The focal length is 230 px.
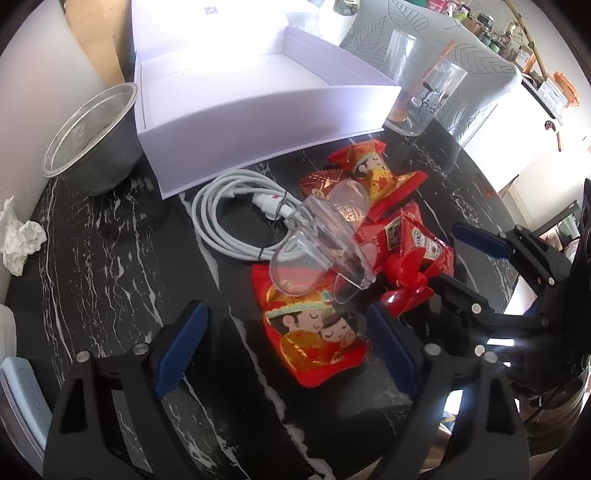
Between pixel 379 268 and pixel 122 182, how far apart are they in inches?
8.07

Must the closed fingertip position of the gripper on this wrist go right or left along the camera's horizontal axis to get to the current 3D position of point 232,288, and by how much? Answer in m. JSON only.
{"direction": "left", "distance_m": 0.031}

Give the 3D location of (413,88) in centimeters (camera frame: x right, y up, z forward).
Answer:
(12.0, 14.3, 15.8)

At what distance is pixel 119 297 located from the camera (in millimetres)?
110

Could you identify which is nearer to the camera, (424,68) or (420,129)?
(424,68)

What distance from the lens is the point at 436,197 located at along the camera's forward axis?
0.182m

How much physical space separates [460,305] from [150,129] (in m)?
0.207

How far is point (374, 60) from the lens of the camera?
39.6cm

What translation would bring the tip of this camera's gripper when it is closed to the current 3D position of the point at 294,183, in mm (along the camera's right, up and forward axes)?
(5, 74, 32)

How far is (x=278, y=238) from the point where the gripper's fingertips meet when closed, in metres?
0.037

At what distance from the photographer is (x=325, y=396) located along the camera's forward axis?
104mm

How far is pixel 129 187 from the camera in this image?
144 mm

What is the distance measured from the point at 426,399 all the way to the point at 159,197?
7.20 inches

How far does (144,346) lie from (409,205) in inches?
7.20

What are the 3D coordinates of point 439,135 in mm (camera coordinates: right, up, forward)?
(211, 142, 241)

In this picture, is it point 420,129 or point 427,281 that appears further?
point 420,129

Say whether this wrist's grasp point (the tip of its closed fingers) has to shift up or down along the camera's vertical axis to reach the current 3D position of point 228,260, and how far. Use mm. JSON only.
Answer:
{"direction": "up", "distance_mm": 21}

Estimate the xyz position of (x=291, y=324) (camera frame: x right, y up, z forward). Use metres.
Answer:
(0.002, -0.039, 0.097)

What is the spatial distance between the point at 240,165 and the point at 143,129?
0.257 feet

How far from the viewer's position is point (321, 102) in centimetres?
14.2

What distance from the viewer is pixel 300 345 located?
0.095m

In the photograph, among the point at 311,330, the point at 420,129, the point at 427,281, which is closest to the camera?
the point at 311,330

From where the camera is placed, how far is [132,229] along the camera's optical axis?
13.1 cm

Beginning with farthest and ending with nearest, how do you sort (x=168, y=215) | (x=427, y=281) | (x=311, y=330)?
(x=168, y=215) → (x=427, y=281) → (x=311, y=330)

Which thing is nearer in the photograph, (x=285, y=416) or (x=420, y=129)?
(x=285, y=416)

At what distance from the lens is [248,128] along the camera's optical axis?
13.3cm

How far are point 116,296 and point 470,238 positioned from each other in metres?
0.264
